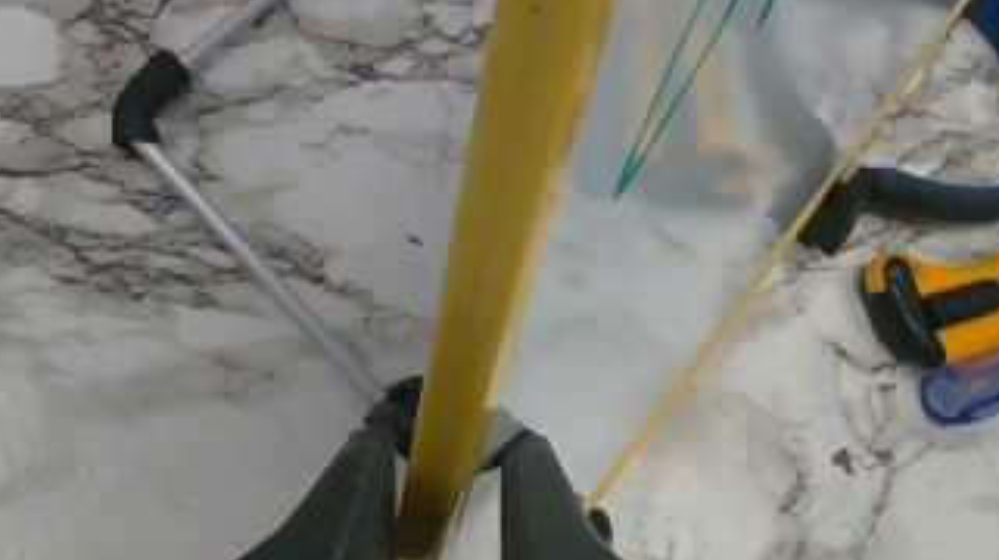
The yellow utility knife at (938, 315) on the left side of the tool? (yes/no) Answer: no
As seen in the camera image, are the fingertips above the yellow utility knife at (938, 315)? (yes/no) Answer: No.
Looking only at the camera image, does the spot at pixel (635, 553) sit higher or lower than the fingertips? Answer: The spot at pixel (635, 553) is lower in the camera image.
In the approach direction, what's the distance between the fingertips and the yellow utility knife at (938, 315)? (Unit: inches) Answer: About 6.5 inches, forward only.
